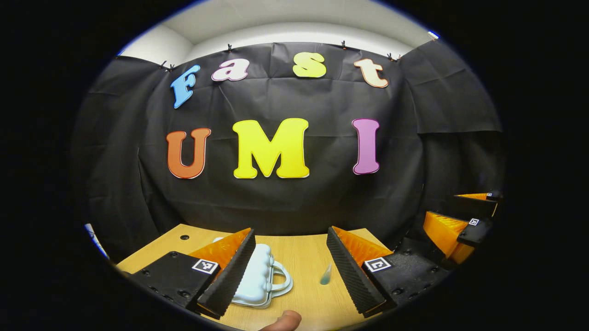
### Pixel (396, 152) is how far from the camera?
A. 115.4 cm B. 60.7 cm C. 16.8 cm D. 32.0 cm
B

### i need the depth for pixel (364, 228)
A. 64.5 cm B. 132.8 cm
A

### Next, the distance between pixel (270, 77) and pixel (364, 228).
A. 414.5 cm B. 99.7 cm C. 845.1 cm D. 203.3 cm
B

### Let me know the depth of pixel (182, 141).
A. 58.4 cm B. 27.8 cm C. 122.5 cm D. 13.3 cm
A

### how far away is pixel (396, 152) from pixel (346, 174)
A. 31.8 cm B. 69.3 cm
A

